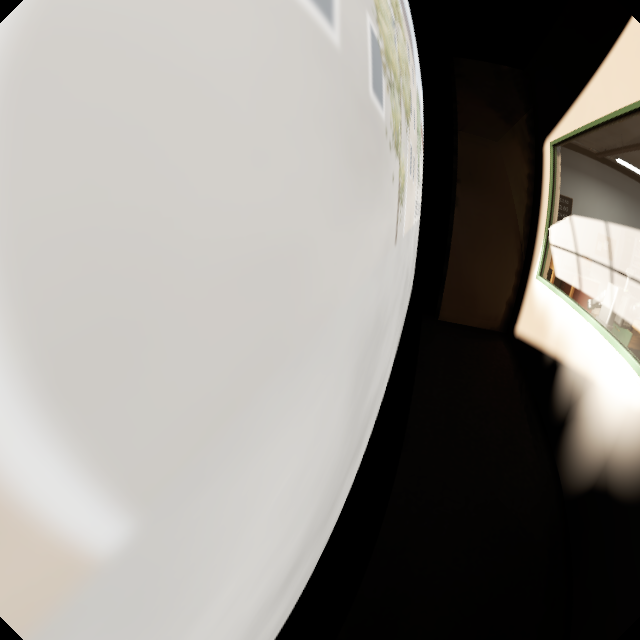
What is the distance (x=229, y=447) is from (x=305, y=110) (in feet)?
1.072

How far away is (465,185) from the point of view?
271.1cm

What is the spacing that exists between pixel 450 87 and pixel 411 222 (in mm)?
2669

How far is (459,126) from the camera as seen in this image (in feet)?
7.850

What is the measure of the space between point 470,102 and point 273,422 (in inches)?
158.04

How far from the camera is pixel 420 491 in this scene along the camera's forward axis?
132.1cm

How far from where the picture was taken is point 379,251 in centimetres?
71.1

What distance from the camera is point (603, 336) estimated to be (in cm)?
105.4

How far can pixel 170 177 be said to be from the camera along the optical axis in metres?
0.107

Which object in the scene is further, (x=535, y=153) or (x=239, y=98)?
(x=535, y=153)

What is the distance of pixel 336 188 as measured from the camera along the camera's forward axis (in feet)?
1.061

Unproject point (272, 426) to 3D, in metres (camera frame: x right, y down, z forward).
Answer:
(-0.053, 0.118, 0.272)

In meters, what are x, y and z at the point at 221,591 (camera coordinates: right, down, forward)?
(-0.127, 0.350, 0.190)

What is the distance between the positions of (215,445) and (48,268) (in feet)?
0.559

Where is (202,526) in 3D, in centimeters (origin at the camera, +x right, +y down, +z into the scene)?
(-10.4, 18.3, 16.6)

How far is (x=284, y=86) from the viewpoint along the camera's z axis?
16.4 cm

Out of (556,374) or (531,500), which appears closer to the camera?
(531,500)

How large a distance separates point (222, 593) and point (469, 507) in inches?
64.28

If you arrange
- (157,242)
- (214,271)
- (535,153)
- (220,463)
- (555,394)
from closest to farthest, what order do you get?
(157,242) → (214,271) → (220,463) → (555,394) → (535,153)

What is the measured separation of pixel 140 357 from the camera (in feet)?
0.370

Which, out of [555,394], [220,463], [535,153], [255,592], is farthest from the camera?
[535,153]

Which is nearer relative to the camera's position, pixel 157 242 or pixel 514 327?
pixel 157 242

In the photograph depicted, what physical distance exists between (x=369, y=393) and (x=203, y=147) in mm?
1126
